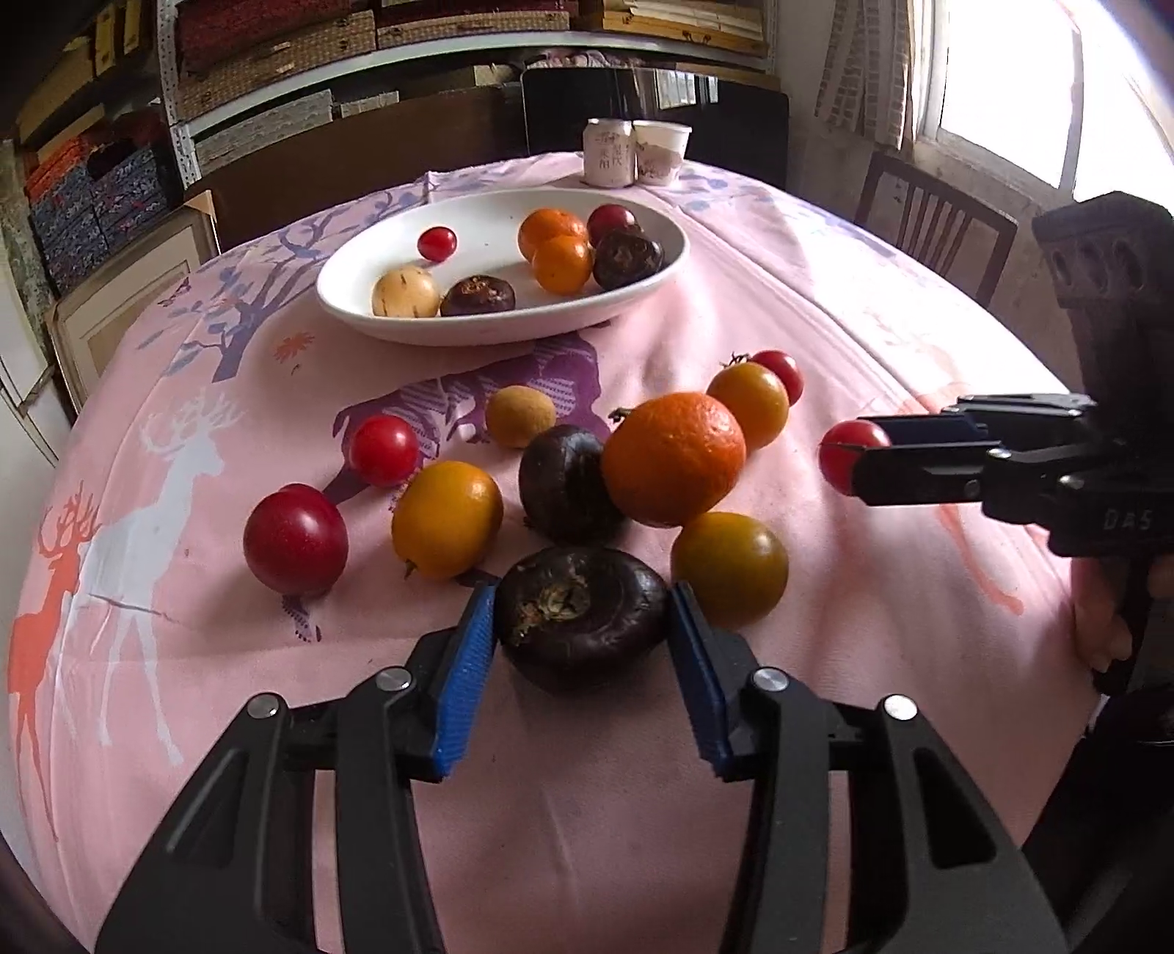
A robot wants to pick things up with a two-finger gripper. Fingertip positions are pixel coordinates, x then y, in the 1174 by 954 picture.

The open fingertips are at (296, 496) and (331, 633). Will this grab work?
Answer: Yes

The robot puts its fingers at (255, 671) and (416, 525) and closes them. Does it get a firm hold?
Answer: No

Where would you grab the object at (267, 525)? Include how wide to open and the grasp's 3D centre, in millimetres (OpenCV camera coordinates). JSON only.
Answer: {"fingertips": [[232, 617], [389, 492]], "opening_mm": 81, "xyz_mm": [-101, 27, 143]}

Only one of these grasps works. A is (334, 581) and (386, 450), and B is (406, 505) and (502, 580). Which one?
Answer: B

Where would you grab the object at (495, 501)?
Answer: [[374, 572], [534, 500]]

